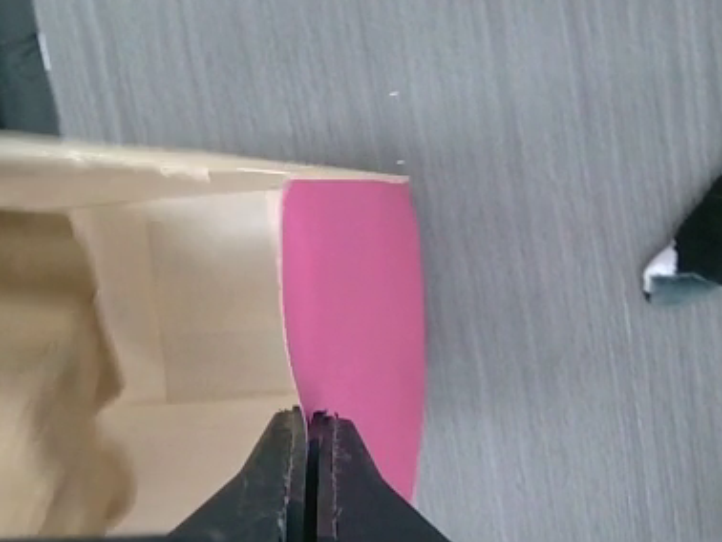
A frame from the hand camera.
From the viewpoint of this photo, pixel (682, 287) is 0.40 m away.
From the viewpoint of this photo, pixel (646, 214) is 0.41 m away.
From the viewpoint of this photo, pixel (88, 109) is 0.39 m away.
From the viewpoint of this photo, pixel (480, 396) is 0.41 m away.
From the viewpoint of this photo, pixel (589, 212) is 0.41 m away.
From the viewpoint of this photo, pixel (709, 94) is 0.40 m away.
